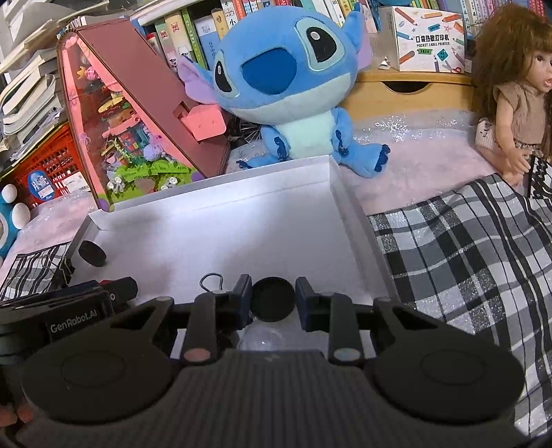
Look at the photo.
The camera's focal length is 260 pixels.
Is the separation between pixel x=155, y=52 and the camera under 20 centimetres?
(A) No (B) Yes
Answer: A
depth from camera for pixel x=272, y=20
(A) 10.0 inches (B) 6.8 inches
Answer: B
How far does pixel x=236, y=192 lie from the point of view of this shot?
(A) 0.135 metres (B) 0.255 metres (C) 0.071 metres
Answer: B
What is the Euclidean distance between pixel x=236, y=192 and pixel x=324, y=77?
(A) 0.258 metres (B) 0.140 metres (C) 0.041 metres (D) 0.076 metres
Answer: B
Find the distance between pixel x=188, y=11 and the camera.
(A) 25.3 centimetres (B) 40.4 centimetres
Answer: A
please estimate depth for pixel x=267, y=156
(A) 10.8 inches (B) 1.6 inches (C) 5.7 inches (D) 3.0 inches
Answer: A
